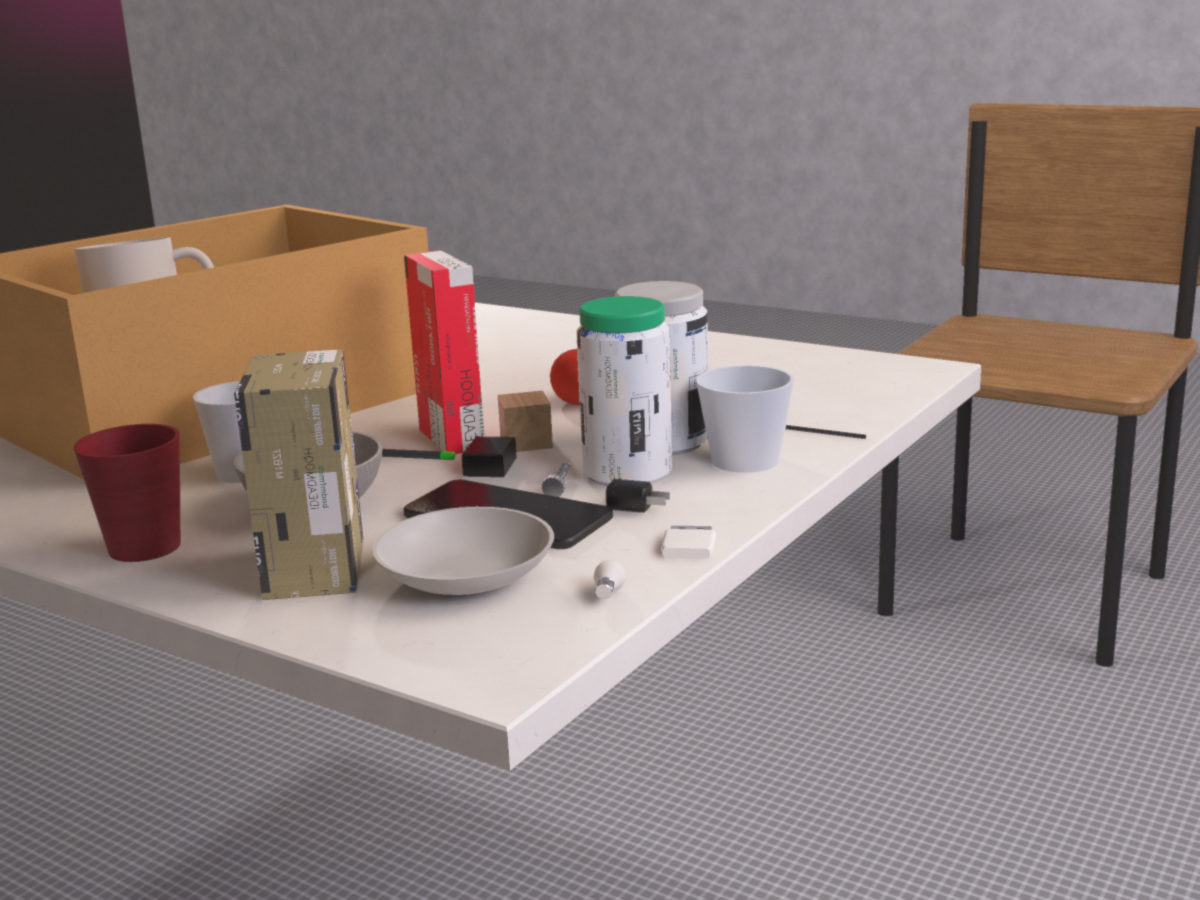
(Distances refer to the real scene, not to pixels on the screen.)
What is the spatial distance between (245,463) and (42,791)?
131.5cm

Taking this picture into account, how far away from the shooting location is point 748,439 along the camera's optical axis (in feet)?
3.784

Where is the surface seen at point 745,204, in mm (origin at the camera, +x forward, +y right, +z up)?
(4531, 484, 817)

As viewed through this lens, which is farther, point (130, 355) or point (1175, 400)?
point (1175, 400)

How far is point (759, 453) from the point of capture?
1.162 metres

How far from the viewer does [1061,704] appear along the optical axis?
2121mm

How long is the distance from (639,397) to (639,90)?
369.8cm

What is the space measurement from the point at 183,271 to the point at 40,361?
0.953ft

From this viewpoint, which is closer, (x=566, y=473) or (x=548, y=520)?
(x=548, y=520)

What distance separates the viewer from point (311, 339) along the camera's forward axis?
1320mm

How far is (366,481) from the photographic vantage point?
1102 millimetres

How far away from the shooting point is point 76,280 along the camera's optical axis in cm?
139.9

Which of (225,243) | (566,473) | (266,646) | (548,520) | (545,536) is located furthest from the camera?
(225,243)

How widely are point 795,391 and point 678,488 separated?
0.290m

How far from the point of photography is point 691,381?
47.11 inches

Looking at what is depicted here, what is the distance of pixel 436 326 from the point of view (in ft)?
3.941

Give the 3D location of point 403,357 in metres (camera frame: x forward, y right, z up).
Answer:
(1.404, -0.203, 0.095)
